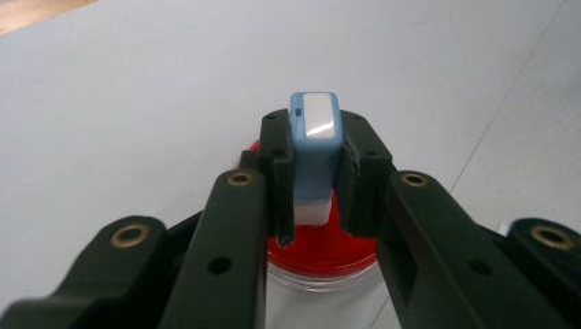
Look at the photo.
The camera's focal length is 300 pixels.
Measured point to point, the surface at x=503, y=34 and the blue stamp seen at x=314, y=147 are 9.8 inches apart.
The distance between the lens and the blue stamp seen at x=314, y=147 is 3.5 inches.
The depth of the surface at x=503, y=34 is 9.5 inches.
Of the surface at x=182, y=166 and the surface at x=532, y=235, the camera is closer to the surface at x=532, y=235.
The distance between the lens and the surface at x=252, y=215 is 2.4 inches.
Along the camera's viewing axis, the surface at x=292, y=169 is 3.0 inches out.
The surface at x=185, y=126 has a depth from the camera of 6.5 inches.
